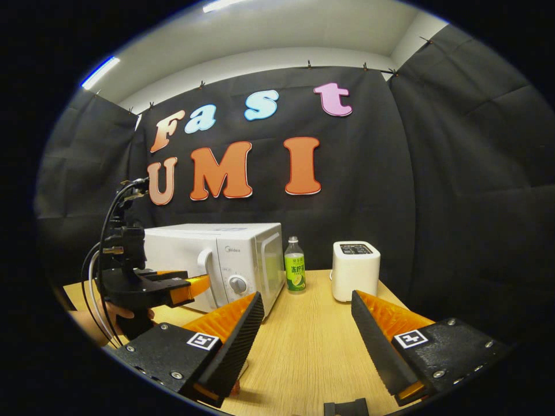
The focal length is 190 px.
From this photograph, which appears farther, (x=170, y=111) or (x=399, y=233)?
(x=170, y=111)

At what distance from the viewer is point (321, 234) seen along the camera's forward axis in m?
0.780

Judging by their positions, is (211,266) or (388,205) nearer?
(211,266)

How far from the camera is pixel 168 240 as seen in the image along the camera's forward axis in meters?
0.428

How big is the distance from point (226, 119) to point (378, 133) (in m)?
0.784

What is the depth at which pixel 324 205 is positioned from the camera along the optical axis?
2.542 ft

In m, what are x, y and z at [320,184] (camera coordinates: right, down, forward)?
(0.185, -0.116, 0.777)

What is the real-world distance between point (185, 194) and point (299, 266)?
74.2 centimetres

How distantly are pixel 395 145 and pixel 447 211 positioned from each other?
43.2cm

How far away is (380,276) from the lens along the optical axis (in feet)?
2.357

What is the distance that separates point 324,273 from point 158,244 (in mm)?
617

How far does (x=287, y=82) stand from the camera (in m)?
0.812

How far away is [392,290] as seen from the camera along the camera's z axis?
69.5 cm

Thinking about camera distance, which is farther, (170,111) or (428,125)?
(170,111)

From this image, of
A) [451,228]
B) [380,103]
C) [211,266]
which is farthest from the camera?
[380,103]

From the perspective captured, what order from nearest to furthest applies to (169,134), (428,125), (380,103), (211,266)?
1. (211,266)
2. (428,125)
3. (380,103)
4. (169,134)

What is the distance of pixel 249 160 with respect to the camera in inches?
33.00

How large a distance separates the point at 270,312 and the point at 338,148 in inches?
30.38

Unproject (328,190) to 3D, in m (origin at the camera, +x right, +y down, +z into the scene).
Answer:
(0.219, -0.085, 0.770)

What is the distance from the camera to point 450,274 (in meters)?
0.434

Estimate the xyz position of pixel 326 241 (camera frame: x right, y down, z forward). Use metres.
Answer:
(0.215, 0.166, 0.776)

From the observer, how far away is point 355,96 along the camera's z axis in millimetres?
741

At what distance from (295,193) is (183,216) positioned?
2.047 feet
